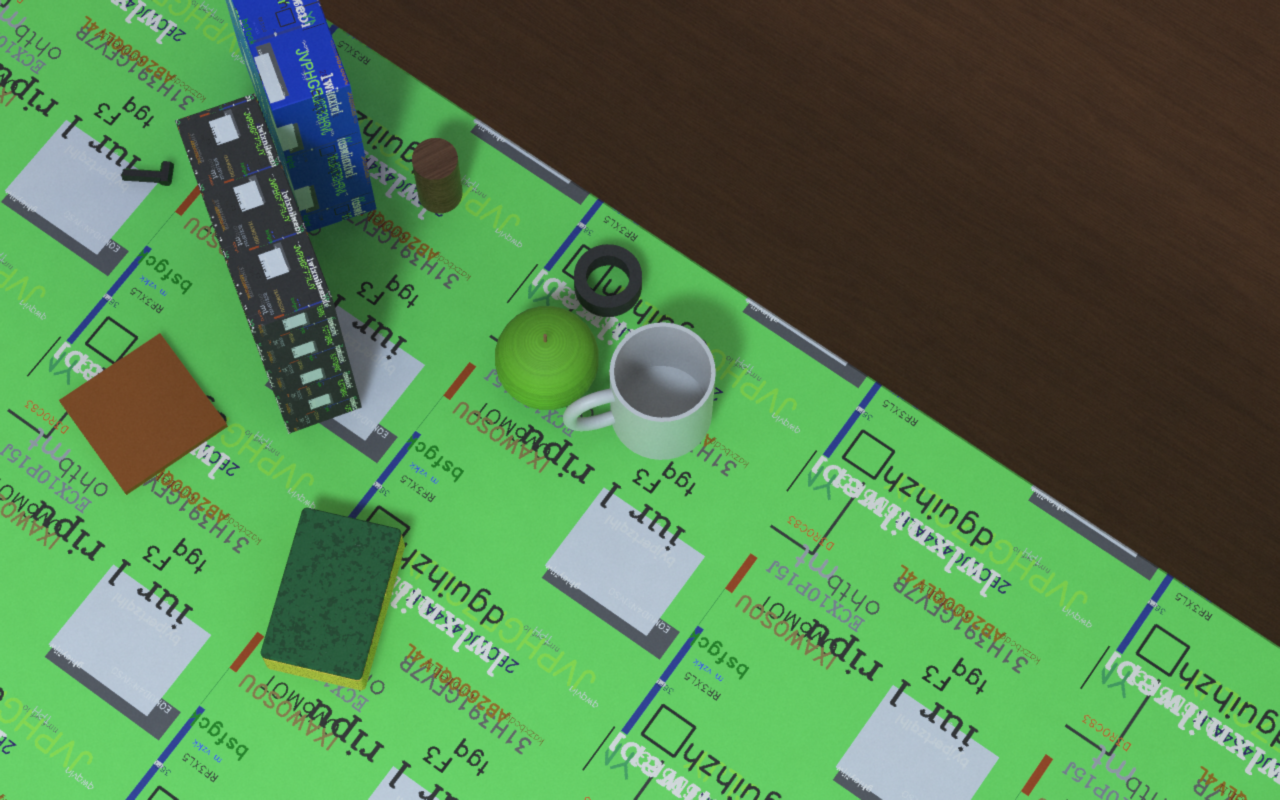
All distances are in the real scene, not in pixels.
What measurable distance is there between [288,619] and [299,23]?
0.409 meters

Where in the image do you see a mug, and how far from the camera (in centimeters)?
(654, 392), 198.9 centimeters

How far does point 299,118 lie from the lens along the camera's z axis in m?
1.863

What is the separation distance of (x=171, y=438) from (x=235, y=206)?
23.4cm

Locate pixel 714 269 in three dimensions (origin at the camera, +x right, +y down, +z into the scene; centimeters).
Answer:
(8.0, -14.0, 294.1)

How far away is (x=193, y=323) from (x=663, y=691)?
0.441m

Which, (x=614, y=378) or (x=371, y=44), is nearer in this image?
(x=614, y=378)

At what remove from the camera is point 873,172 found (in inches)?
117.33

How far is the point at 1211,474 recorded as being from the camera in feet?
9.400

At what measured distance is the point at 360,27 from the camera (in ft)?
9.963

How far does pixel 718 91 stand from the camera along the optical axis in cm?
301.2

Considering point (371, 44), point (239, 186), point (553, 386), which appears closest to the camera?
point (239, 186)

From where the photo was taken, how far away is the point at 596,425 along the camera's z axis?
6.429 ft

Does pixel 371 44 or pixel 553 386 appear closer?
pixel 553 386

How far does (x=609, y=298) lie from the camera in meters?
1.998

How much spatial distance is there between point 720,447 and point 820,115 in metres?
1.089

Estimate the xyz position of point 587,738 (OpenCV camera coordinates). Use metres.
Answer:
(-0.036, 0.235, 1.907)

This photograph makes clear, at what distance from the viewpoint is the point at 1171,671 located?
6.315 ft
